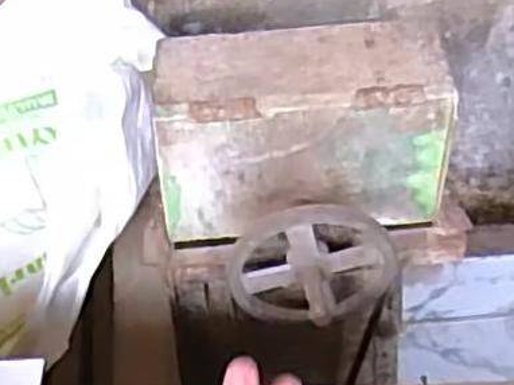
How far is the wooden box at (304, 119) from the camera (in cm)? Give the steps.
Endpoints: (154, 127), (452, 127)
True span ≈ 38.0 cm
Span in the image = 452 − 154 = 298 px
Focal length ≈ 890 px
Distance from the camera = focal length × true span / span in the image = 890 × 38.0 / 298 = 113.5 cm
